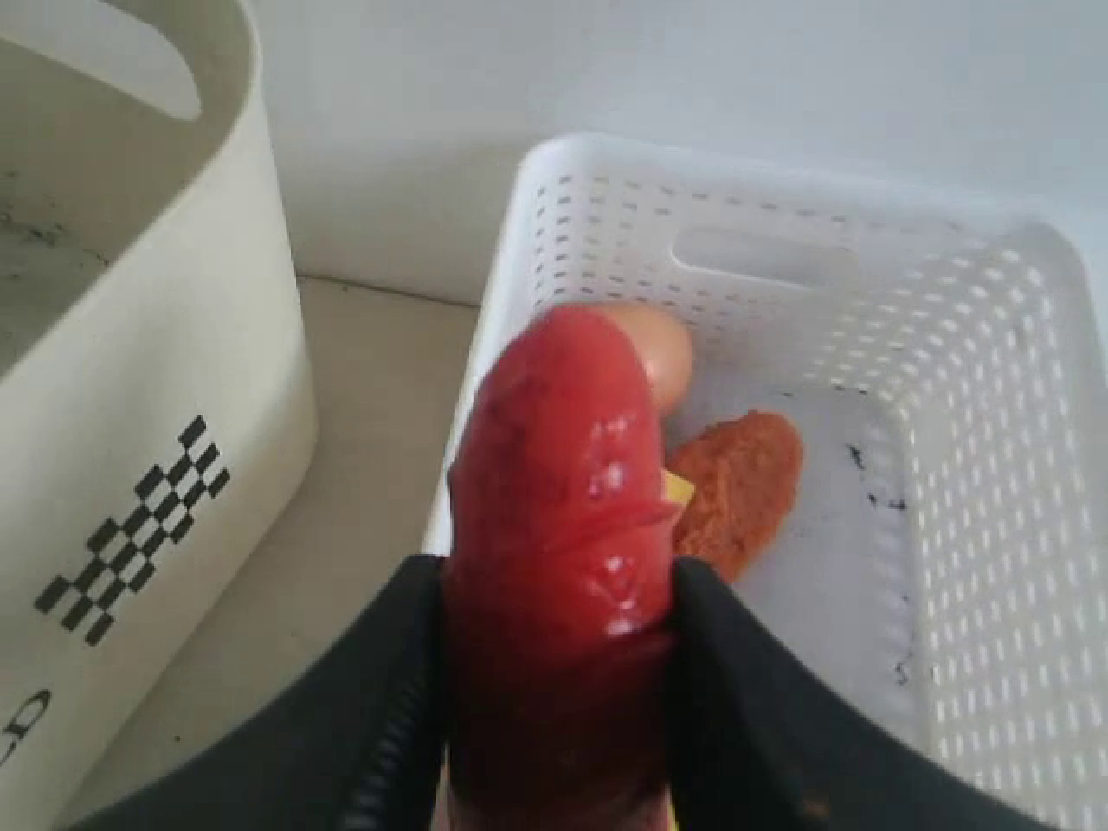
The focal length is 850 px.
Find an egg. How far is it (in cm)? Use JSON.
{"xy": [657, 343], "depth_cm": 25.7}
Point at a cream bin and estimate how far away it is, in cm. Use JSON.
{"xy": [120, 397], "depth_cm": 14.5}
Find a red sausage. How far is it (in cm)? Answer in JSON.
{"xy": [560, 520], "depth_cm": 8.9}
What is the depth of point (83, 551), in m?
0.159
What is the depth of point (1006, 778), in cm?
20.3
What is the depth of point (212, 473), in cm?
19.3
